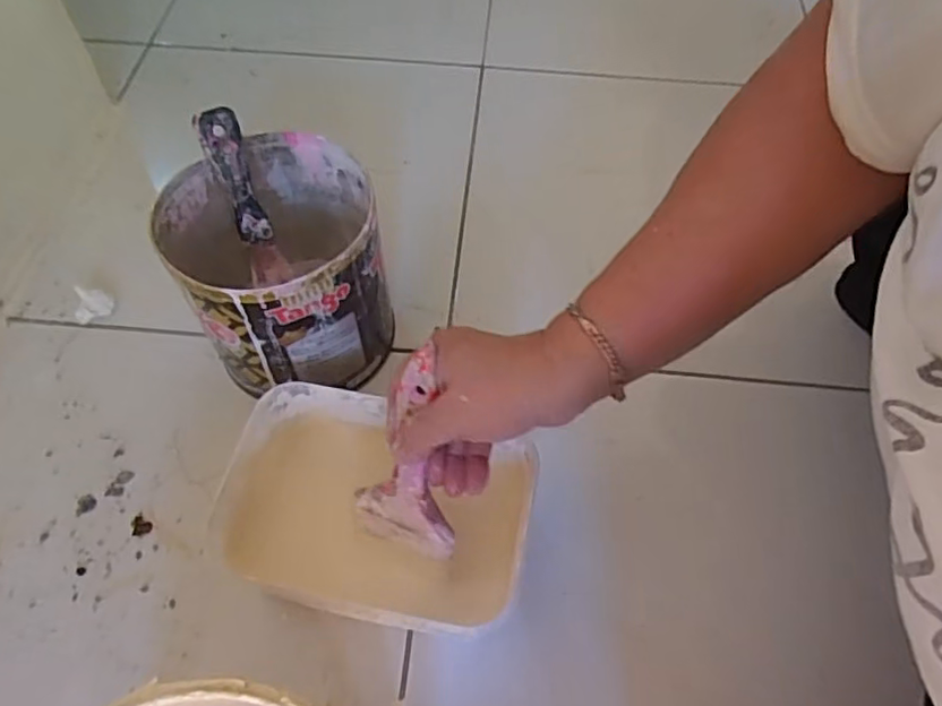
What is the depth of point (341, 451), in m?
0.43
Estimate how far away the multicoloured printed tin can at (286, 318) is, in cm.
53.1
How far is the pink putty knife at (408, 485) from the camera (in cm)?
41.6
